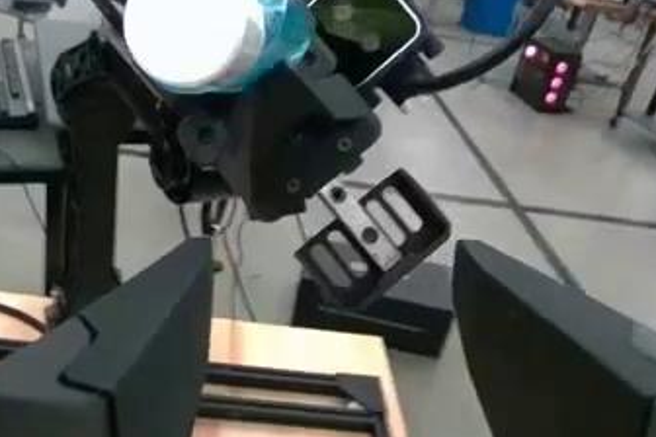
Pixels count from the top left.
<question>Along the gripper's forward direction, how far do the fingertips have left to the cap located at 186,22? Answer in a sentence.</question>
<answer>It's 8.4 centimeters.</answer>
<question>In the gripper's own coordinates, how far up or down is the cap located at 186,22 from its approach axis? Tell me briefly.</question>
<answer>Should be 2.8 centimeters up.</answer>
<question>Lateral shift needed to align the end effector with the cap located at 186,22? Tell me briefly.</question>
<answer>Around 3.5 centimeters to the left.</answer>
